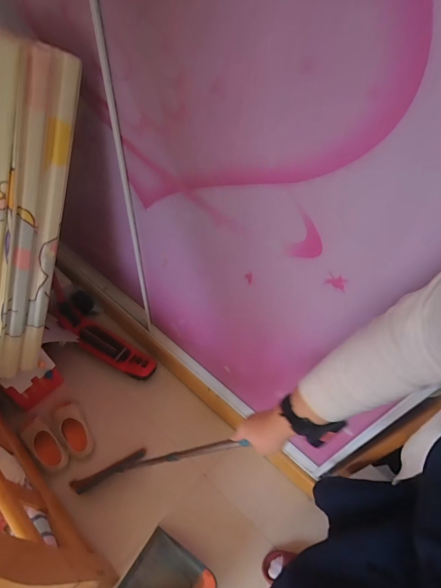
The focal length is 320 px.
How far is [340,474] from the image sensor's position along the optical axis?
0.890 metres

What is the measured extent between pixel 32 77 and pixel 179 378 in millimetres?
1047

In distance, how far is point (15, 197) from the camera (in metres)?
0.770

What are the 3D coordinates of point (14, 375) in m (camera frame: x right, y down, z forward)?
(-0.698, 0.278, 0.999)

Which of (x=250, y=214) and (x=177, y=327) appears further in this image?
(x=177, y=327)

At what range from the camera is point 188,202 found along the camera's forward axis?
0.797 metres

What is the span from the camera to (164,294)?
3.804 feet

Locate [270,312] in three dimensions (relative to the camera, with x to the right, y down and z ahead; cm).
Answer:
(11.7, 5.3, 79.4)

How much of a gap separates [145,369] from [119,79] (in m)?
0.956

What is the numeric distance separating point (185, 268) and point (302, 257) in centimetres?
42.6

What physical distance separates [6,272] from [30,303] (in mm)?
128

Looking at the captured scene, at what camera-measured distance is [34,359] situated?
3.426 ft

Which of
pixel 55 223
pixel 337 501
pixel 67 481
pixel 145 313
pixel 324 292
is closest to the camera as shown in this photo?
pixel 324 292

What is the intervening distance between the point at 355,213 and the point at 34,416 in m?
1.271

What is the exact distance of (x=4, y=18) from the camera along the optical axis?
3.025ft

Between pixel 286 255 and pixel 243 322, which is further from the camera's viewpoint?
pixel 243 322

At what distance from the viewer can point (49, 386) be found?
46.96 inches

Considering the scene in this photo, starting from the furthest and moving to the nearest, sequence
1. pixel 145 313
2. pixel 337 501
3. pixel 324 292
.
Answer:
pixel 145 313 > pixel 337 501 > pixel 324 292

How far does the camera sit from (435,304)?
33.9cm

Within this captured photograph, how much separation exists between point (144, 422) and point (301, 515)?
666 millimetres

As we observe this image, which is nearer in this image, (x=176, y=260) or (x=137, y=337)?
(x=176, y=260)

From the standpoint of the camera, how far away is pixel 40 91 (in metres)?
0.738

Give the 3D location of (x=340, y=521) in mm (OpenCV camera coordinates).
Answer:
(265, 506, 669)
